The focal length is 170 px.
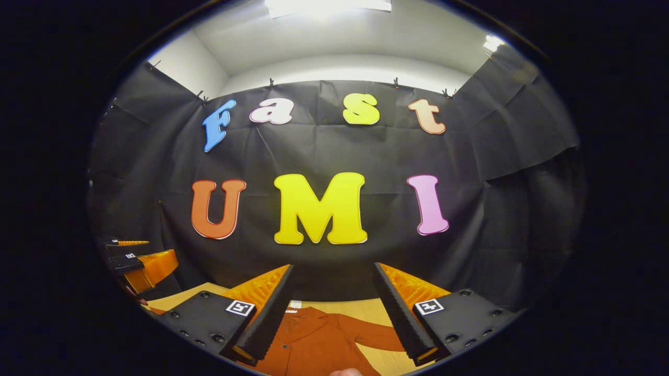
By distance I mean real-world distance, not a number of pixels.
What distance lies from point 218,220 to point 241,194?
0.176 metres

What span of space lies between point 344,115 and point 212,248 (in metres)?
0.987

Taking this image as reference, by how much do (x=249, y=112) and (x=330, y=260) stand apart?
966 mm

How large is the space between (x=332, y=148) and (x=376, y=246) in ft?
1.676

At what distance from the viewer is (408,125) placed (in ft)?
2.571

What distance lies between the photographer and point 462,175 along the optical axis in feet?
2.221

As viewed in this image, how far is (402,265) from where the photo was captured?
603 millimetres

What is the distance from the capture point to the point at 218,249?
570mm

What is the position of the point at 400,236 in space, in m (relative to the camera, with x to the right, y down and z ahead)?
(0.259, 0.200, 0.611)

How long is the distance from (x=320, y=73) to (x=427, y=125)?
0.929m

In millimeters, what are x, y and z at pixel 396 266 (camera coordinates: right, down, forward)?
(258, 350, 601)

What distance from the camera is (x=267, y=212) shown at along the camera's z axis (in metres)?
0.623

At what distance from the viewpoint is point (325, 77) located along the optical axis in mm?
957

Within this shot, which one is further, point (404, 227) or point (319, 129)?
point (319, 129)

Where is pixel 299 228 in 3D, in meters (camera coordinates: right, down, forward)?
(-0.136, 0.157, 0.612)

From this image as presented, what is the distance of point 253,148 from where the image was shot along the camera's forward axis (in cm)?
70.3

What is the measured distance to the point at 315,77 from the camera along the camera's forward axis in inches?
37.83

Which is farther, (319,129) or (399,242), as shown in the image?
(319,129)

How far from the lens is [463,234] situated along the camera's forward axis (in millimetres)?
614

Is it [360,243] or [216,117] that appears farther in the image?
[216,117]

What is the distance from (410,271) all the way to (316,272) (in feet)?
1.319
